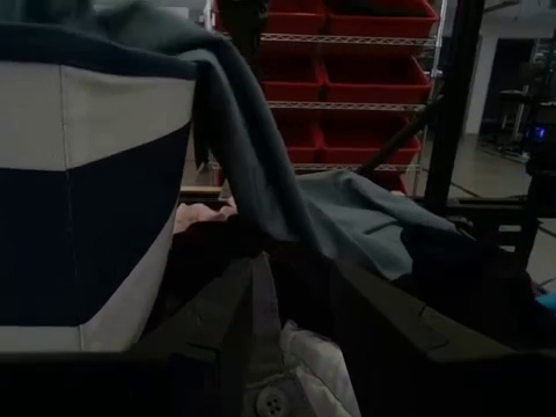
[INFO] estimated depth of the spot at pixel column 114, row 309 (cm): 17.0
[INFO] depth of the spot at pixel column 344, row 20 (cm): 206.8
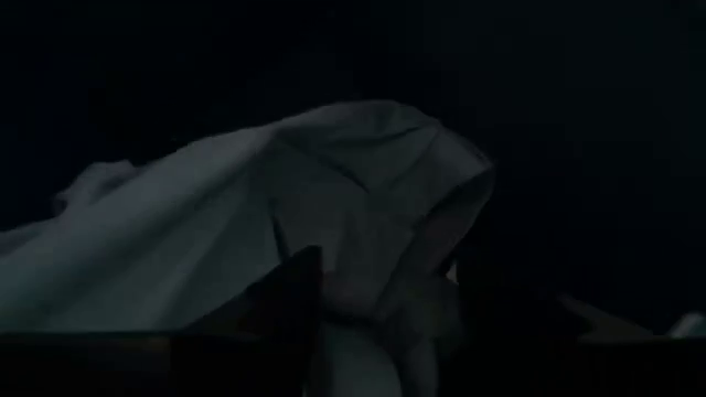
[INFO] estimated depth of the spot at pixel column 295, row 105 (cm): 28.3
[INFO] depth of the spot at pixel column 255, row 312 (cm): 6.6
